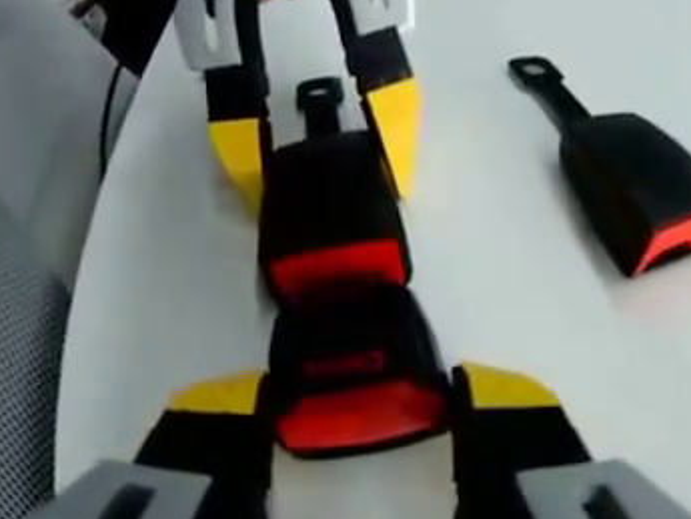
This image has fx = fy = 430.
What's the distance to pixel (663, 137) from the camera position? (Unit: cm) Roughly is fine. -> 13
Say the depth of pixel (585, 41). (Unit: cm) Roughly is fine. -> 23
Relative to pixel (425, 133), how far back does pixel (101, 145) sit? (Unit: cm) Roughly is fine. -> 6
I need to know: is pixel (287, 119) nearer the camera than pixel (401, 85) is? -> no
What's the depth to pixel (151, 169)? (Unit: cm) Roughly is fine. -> 23
